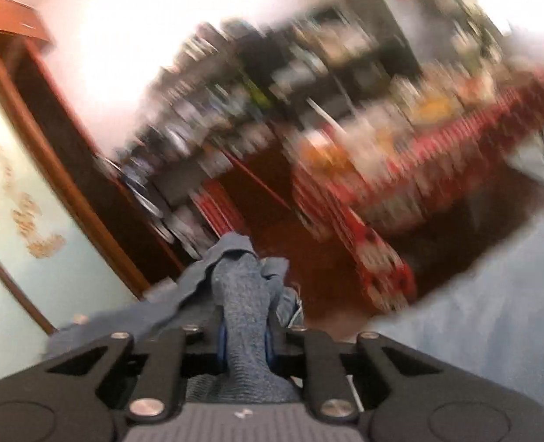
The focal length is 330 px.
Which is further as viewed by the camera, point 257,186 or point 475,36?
point 257,186

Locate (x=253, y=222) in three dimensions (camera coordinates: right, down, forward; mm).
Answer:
(-149, 8, 2647)

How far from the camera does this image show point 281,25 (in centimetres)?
240.7

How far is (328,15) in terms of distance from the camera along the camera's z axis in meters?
2.40

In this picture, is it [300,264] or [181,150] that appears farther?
[181,150]

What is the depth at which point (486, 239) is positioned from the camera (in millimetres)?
1271

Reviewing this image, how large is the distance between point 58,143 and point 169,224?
3.820 feet

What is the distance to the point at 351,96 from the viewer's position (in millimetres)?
2405

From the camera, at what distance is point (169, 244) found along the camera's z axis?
8.470ft

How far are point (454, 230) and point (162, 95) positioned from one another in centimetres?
245.0

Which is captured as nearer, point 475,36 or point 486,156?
point 486,156

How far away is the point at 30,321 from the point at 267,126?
208.3 centimetres

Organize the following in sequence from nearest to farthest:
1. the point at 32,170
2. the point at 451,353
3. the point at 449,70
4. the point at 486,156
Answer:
the point at 451,353, the point at 486,156, the point at 449,70, the point at 32,170

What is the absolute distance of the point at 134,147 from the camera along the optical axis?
2.54 meters

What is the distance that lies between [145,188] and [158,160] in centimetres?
26.7

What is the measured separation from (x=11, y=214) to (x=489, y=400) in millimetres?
1724

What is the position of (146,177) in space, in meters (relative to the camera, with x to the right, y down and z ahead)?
(-1.042, -0.374, 2.583)

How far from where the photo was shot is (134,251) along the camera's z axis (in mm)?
2364

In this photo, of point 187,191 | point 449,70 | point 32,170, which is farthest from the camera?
point 187,191

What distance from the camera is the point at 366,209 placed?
829 millimetres

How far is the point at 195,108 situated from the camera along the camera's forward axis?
255.0cm

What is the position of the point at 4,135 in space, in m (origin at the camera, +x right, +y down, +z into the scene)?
(-1.469, -0.510, 1.322)

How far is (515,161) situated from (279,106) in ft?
5.59
